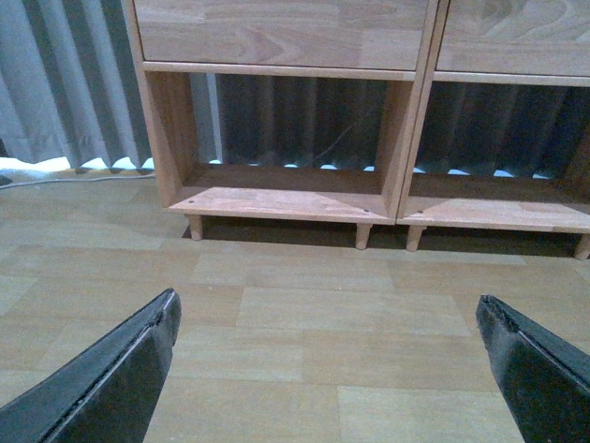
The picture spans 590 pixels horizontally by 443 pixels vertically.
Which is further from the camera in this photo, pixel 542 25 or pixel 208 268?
pixel 208 268

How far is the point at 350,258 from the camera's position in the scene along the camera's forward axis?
1.012 meters

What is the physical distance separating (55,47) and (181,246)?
707 mm

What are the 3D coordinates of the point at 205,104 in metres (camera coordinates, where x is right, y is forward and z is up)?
(-0.274, 1.145, 0.358)

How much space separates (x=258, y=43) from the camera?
760 mm

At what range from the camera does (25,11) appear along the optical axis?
1045 mm

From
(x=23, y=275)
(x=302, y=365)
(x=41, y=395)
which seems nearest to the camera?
(x=41, y=395)

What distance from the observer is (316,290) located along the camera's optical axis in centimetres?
89.8

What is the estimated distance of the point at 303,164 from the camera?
1.231 m

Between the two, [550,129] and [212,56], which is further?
[550,129]

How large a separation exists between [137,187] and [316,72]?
817 millimetres

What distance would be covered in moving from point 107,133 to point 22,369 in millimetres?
813

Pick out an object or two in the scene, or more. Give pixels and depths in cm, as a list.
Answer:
- plank floor (304, 316): 82.5 cm

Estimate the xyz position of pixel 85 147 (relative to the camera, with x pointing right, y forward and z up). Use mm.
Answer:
(-723, 1285, 256)

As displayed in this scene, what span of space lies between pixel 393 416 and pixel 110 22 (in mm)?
1191

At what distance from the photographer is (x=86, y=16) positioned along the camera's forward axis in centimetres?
105.7

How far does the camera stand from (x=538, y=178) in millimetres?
1200

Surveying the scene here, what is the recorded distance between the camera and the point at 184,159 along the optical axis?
106.4cm
